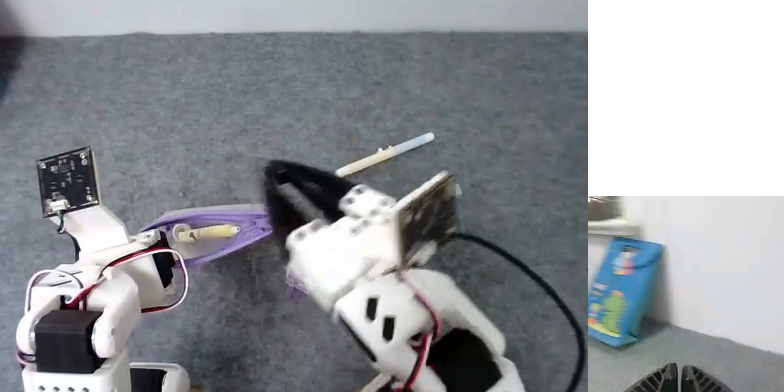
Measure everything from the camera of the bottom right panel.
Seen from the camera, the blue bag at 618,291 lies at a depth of 63.5 cm.
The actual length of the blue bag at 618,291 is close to 26.1 cm.
